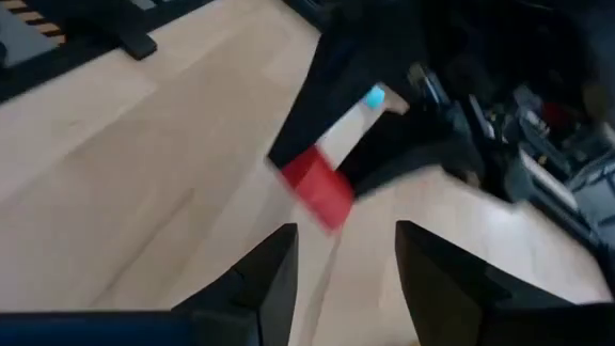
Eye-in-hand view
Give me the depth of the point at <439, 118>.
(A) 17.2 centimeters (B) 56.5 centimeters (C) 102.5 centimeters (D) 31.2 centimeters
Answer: (A)
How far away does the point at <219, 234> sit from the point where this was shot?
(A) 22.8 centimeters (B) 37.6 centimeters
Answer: (A)
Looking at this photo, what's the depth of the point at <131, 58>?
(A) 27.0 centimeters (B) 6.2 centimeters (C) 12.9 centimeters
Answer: (A)
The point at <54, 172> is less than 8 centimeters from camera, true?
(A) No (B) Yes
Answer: (A)
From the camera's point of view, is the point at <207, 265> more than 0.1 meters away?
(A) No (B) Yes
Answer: (B)
